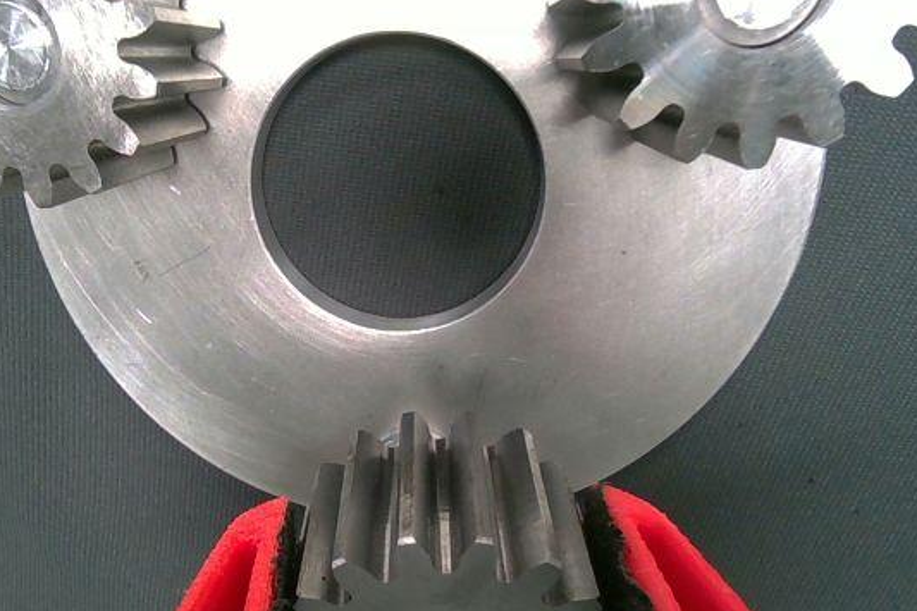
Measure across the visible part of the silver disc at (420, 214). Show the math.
Real size: about 10.3 cm
Edge pixels: (201, 108), (736, 367)
Size in the image = sqrt((736 - 201)^2 + (367 - 108)^2) = 594 px
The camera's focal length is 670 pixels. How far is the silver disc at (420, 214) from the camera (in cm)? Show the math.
Distance = focal length * real size / size in the image = 670 * 10.3 / 594 = 11.6 cm
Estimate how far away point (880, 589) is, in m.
0.142
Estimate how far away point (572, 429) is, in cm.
12.7
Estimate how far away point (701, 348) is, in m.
0.117
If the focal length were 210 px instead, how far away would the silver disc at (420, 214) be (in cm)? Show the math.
Distance = focal length * real size / size in the image = 210 * 10.3 / 594 = 3.6 cm
